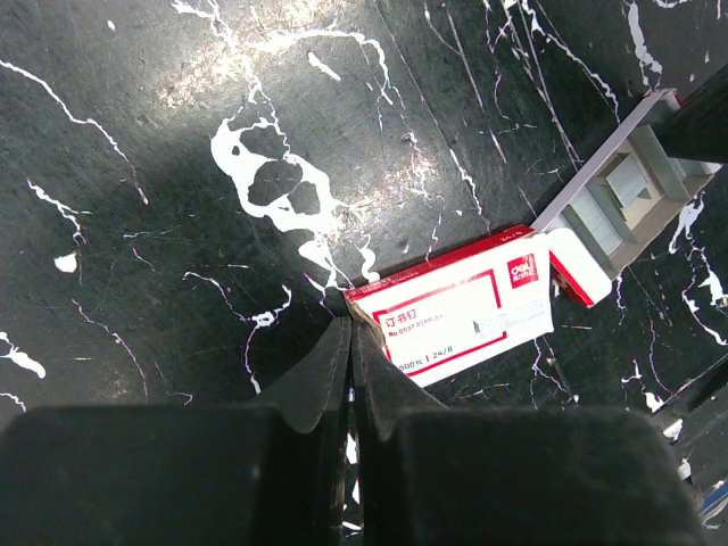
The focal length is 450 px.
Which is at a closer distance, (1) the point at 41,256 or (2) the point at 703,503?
(1) the point at 41,256

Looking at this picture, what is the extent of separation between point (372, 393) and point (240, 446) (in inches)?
2.17

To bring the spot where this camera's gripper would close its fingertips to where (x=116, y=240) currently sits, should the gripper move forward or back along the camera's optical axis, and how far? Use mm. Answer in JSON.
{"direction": "back", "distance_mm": 24}

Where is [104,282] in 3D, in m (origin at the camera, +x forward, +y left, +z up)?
(0.128, 0.073, -0.002)

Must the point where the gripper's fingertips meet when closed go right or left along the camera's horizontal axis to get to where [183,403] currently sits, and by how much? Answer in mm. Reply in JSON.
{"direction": "left", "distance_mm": 54}

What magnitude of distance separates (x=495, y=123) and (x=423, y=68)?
3.0 cm

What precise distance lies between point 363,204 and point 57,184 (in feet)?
0.28

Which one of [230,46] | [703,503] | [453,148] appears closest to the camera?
[230,46]

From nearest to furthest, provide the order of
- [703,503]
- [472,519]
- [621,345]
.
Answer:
[472,519] → [621,345] → [703,503]

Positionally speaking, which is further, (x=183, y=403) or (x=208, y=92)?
(x=183, y=403)

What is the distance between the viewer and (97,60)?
112mm

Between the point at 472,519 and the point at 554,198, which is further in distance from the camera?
the point at 554,198

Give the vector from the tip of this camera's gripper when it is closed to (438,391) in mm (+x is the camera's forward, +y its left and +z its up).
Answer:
(19, -33, -25)

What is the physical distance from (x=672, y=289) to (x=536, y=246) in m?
0.08

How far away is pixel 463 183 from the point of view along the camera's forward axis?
0.484ft

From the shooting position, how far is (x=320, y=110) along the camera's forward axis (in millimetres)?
130

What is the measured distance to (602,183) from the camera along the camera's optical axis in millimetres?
155

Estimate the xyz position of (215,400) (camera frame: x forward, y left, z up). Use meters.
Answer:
(0.147, 0.046, -0.041)

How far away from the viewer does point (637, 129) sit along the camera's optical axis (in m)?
0.15

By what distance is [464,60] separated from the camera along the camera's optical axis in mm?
136

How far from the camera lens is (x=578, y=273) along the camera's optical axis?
0.520ft

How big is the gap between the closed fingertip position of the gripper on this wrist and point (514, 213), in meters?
0.07

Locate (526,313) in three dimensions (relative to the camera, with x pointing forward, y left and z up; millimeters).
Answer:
(153, -59, -13)

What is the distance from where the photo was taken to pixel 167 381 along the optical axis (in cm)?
14.1

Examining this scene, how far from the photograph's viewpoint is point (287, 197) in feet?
0.44

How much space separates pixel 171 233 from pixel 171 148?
0.02 m

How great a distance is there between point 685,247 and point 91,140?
216 millimetres
